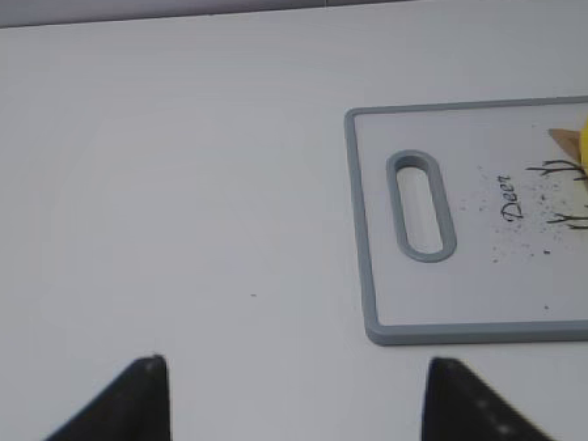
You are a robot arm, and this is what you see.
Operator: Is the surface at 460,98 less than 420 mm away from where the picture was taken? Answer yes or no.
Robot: No
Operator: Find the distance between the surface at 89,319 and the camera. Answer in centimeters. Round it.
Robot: Approximately 42 cm.
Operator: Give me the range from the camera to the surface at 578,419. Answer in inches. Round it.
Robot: The surface at 578,419 sits about 14 in away.
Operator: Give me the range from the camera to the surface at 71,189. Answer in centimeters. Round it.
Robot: Looks like 51 cm.
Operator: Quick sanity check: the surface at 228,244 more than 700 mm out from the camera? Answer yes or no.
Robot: No
